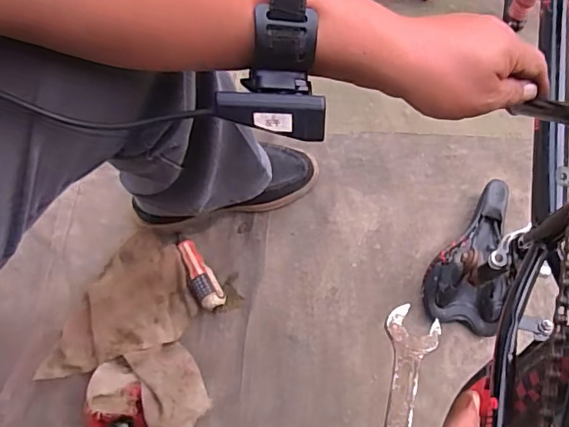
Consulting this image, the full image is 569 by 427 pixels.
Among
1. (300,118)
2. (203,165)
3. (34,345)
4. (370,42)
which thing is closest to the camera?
(370,42)

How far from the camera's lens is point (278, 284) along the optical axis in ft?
2.514

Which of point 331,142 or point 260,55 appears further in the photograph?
point 331,142

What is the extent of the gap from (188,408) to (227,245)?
0.236 m

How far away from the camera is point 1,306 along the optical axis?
2.636ft

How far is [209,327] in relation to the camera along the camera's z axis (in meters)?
0.760

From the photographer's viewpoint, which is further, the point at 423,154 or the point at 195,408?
the point at 423,154

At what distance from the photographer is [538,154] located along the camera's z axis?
50.5 cm

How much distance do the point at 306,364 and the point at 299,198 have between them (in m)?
0.247

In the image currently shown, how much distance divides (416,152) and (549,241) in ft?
1.214

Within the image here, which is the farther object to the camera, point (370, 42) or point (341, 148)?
point (341, 148)

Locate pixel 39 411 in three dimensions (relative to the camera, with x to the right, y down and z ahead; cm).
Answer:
(-31.8, 26.6, 75.0)

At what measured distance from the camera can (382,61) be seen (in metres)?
0.308

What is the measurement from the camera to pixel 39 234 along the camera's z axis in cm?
82.9

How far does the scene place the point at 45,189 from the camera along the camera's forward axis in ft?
1.374

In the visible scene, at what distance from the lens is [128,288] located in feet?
2.408

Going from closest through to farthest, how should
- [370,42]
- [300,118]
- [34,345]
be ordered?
[370,42] → [300,118] → [34,345]

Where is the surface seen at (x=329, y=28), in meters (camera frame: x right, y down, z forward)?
(0.028, -0.109, 0.301)

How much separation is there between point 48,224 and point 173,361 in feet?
0.958

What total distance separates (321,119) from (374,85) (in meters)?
0.043

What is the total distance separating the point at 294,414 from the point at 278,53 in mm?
548

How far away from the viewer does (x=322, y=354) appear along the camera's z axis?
28.71 inches

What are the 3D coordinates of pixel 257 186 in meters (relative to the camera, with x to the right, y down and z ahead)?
(-0.032, -0.037, 0.705)
